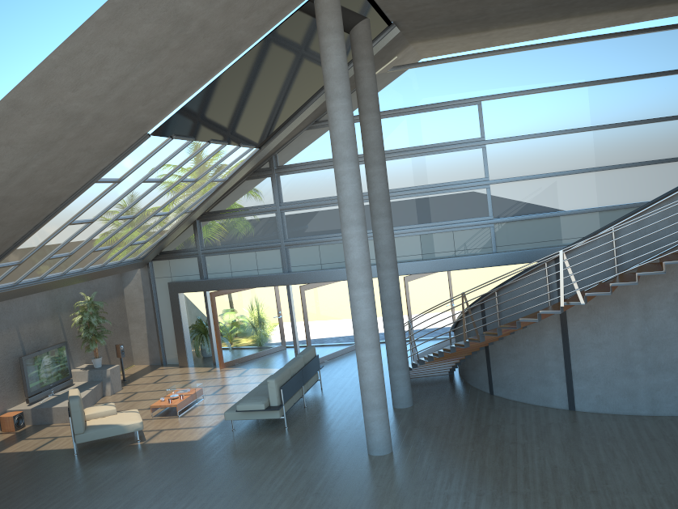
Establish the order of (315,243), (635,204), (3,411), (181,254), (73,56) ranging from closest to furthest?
(73,56) < (3,411) < (635,204) < (315,243) < (181,254)

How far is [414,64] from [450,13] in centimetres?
255

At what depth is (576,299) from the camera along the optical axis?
10.5m

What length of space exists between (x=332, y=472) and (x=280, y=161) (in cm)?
898

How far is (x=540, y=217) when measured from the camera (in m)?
16.1

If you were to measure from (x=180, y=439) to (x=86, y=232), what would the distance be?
433 cm

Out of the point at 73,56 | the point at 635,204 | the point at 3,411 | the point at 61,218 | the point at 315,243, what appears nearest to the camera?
the point at 73,56

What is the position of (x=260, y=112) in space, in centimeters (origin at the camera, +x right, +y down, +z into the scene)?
(-148, -270, 1359)

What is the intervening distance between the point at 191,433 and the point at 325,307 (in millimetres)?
5637

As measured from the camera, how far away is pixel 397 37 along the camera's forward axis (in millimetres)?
14995

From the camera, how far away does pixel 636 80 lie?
1578 centimetres

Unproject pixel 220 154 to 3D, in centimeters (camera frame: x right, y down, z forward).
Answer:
(-239, -202, 1444)

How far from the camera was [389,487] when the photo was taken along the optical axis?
953cm

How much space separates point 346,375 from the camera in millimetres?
15882

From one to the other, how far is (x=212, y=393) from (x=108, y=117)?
773 centimetres

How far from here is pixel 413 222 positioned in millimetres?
16663

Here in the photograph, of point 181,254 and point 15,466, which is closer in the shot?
point 15,466

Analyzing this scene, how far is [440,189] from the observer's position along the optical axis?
16.4m

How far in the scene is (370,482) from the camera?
32.0 feet

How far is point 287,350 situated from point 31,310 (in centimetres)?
667

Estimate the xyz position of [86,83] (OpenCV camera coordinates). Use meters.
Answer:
(-3.00, -2.03, 8.49)

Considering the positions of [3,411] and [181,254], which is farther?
[181,254]

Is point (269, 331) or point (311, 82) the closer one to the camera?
point (311, 82)
